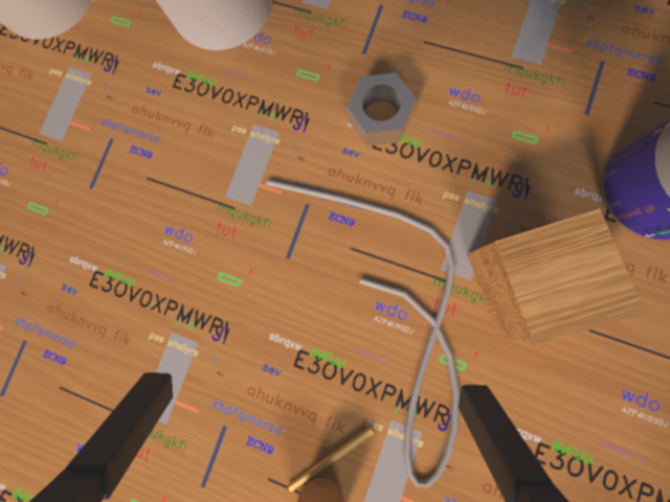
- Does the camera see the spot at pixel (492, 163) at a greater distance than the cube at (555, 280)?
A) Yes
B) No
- A
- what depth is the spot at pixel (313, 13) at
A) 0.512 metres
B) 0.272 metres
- B
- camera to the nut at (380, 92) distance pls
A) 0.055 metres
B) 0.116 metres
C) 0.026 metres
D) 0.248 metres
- D
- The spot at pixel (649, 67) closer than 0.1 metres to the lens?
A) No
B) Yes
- A
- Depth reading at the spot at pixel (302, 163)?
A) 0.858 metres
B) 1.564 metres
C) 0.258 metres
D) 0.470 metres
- C
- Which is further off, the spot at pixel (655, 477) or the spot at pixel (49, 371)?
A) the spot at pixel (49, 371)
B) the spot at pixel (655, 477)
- A
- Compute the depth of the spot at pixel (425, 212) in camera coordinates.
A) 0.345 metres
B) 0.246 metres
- B
